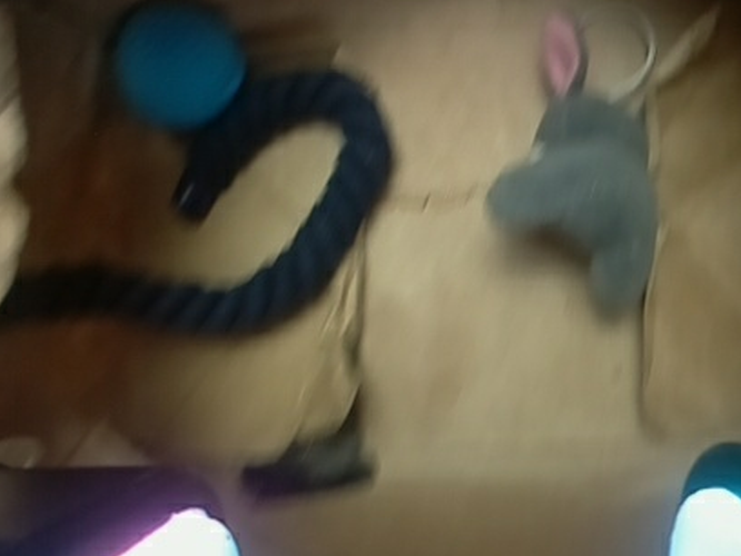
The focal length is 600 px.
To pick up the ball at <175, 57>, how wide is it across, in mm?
42 mm
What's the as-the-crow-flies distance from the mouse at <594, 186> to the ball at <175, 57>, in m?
0.141 m
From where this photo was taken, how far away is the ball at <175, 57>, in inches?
7.6 in
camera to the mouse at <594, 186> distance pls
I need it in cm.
17.2 cm
